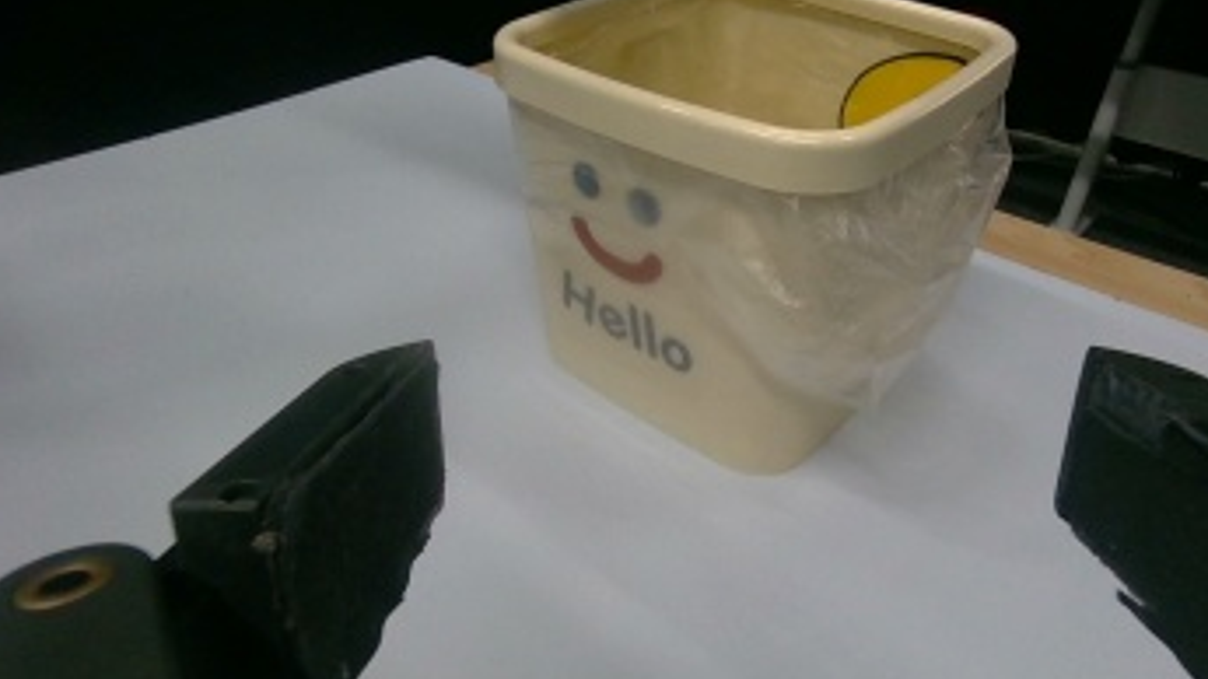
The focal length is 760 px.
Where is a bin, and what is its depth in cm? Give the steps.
Location: (705, 281)
Edge pixels: (522, 159), (964, 269)
Size in pixels = √((964 − 522)² + (269 − 159)²) = 455 px
Real size ≈ 16.9 cm
Distance = focal length × real size / size in pixels = 760 × 16.9 / 455 = 28.2 cm
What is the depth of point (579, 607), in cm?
26.1
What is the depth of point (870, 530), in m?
0.29
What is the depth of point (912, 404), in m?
0.35
